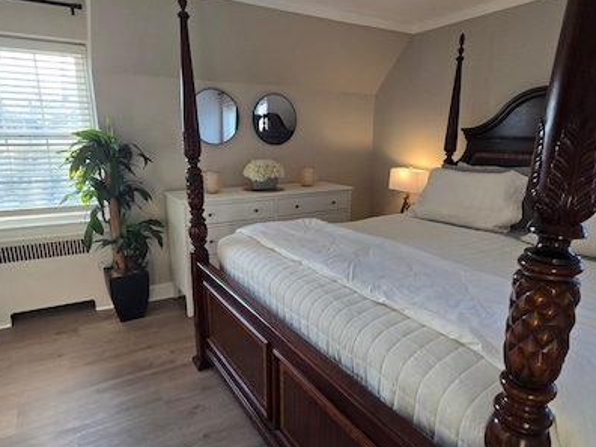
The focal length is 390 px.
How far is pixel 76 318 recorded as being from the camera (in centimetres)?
309

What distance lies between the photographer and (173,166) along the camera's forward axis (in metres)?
3.37

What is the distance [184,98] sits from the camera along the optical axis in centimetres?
215

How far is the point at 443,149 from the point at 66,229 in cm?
320

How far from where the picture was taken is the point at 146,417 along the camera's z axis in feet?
6.52

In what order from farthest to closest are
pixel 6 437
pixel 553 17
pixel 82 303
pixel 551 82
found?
1. pixel 82 303
2. pixel 553 17
3. pixel 6 437
4. pixel 551 82

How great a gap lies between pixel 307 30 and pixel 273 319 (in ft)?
8.64

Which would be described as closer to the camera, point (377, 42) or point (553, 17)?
point (553, 17)

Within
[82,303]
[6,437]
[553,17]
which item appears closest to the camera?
[6,437]

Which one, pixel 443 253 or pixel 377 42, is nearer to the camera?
pixel 443 253

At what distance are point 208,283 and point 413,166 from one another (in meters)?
2.53

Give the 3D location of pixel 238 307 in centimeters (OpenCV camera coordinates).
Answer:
(-29, 41, 188)

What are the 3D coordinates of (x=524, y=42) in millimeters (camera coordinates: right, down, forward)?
(1659, -1308, 2936)

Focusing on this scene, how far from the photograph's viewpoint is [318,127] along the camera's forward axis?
4008mm

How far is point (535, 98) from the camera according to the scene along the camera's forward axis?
2.81m

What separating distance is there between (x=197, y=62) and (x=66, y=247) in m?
1.78

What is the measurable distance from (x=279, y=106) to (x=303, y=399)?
2.89 meters

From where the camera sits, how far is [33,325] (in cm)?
296

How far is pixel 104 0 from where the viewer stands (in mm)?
2634

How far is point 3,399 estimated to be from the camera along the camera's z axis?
2112 mm

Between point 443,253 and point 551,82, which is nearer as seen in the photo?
point 551,82

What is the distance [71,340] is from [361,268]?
2.26 meters

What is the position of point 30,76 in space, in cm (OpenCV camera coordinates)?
(-190, -104, 290)
